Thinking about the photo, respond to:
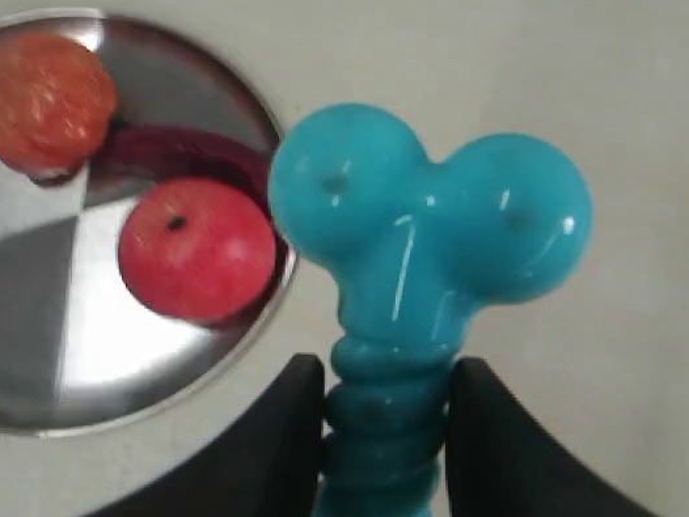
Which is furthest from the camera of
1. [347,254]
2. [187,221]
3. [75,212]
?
[75,212]

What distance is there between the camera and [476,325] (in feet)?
1.39

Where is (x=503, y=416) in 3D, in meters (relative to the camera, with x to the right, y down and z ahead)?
(0.023, 0.023, 0.094)

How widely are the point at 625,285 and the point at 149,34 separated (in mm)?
357

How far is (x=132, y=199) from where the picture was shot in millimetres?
407

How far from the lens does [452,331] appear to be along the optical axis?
0.11m

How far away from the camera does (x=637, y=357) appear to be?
0.43m

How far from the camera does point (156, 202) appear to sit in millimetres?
345

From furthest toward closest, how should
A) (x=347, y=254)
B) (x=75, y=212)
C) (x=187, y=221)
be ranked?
(x=75, y=212), (x=187, y=221), (x=347, y=254)

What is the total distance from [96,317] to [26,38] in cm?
16.2

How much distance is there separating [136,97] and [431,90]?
194 millimetres

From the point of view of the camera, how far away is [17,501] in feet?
1.25

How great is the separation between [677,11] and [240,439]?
0.52 metres

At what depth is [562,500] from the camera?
0.07 meters

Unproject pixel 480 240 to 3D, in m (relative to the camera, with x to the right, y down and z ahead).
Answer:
(0.023, -0.003, 0.107)

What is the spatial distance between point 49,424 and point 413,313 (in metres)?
0.34

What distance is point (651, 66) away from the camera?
1.532 feet

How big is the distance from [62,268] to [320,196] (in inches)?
13.18

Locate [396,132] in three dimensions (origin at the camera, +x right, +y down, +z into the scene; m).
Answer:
(0.009, -0.022, 0.112)

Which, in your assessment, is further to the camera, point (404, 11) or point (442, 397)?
point (404, 11)

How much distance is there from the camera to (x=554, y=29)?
0.46 m
